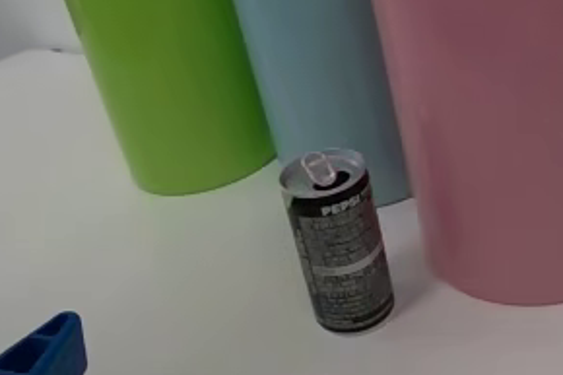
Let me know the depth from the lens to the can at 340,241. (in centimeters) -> 43.9 cm
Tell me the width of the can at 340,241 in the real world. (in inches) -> 2.0 in
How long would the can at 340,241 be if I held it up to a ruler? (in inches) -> 4.4 in
